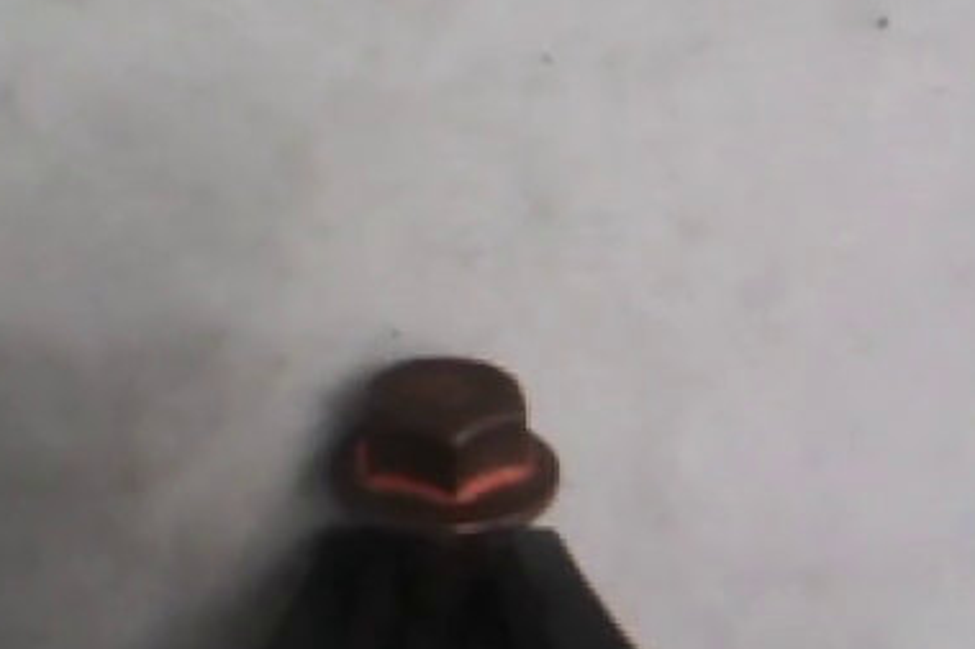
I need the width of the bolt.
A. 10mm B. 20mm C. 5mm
B.
